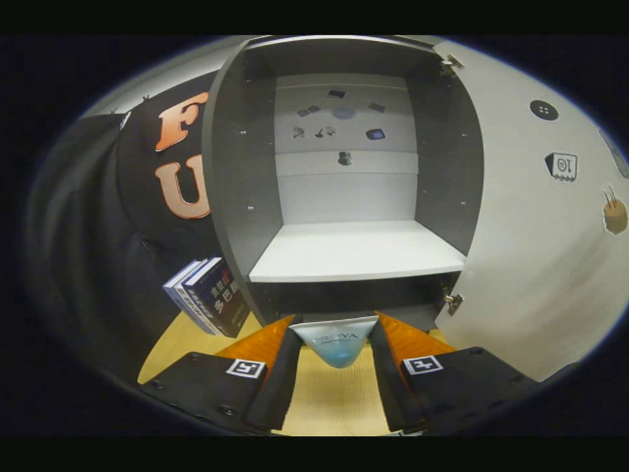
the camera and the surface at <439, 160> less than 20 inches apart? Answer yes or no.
Yes.
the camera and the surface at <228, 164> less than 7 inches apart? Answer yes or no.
No.
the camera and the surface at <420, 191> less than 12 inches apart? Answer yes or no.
No.
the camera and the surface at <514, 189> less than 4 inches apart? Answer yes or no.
No.
